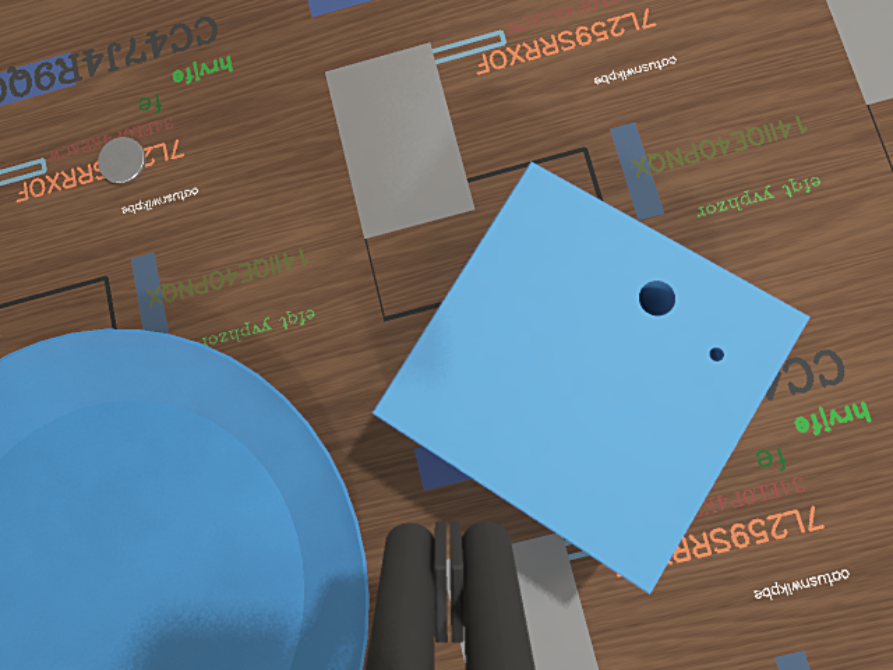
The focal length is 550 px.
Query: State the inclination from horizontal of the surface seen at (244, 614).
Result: Roughly 0 deg.
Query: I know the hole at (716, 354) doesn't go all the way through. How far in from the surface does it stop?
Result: Roughly 0.5 centimeters.
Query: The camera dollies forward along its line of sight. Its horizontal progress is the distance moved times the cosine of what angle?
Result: Roughly 82 deg.
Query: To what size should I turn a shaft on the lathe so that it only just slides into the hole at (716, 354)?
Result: Roughly 0.4 centimeters.
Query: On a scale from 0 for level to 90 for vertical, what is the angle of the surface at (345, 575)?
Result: Roughly 26 deg.
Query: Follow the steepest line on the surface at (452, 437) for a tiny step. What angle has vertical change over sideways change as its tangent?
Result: Roughly 0 deg.
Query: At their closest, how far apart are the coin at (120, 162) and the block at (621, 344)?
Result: Roughly 15.7 centimeters.
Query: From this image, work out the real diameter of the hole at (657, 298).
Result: Roughly 1.2 centimeters.
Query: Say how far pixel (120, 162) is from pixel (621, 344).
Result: Roughly 23.1 centimeters.
